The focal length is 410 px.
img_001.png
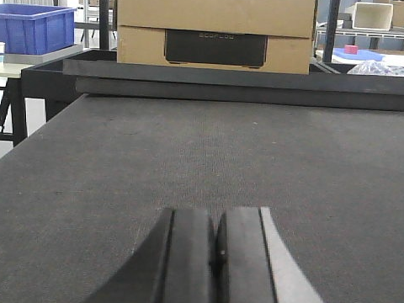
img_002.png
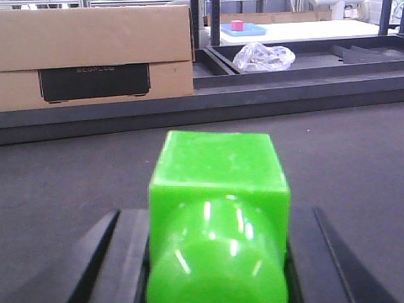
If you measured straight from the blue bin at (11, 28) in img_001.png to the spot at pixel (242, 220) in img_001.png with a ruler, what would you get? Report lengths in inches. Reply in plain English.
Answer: Close to 58.6 inches.
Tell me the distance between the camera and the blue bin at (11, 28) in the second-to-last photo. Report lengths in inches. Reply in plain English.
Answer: The blue bin at (11, 28) in the second-to-last photo sits about 54.2 inches away.
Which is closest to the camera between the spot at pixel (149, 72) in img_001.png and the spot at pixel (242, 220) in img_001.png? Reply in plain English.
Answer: The spot at pixel (242, 220) in img_001.png is nearer.
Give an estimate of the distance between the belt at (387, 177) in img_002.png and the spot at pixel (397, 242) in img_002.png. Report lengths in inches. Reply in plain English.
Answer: They're about 7.4 inches apart.
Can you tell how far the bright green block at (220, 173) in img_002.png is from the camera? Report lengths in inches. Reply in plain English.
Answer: 3.7 inches from the camera.
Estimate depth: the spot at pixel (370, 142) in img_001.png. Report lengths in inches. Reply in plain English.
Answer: About 28.6 inches from the camera.
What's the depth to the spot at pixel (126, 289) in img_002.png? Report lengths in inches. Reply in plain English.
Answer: 3.3 inches or so.
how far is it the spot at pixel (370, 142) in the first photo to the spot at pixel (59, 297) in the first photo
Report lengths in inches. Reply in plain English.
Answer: They're about 22.7 inches apart.
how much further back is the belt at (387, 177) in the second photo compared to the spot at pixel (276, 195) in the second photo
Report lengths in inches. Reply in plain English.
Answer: 26.7 inches, approximately.
